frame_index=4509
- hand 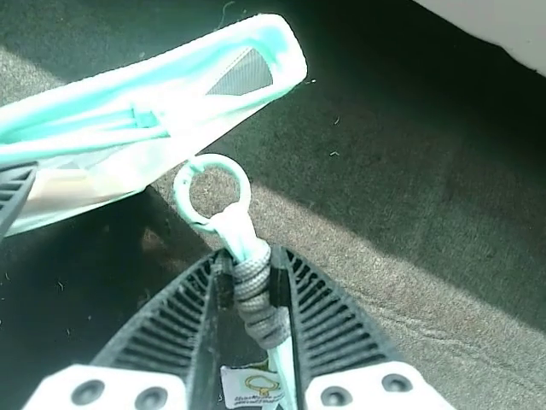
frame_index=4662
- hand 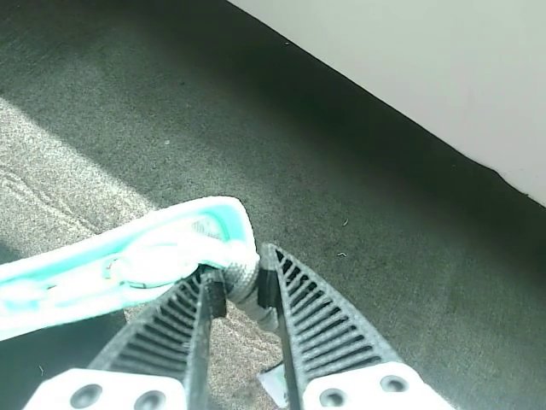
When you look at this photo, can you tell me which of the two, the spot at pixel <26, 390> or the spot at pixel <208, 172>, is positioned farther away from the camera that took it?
spot at pixel <208, 172>
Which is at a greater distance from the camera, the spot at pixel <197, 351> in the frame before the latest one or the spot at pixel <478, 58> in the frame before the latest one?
spot at pixel <478, 58> in the frame before the latest one
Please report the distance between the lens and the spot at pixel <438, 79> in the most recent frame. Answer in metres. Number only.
0.36
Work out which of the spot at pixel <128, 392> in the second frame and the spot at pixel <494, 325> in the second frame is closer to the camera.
spot at pixel <128, 392> in the second frame
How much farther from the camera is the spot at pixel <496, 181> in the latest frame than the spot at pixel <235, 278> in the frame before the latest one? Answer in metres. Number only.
0.22
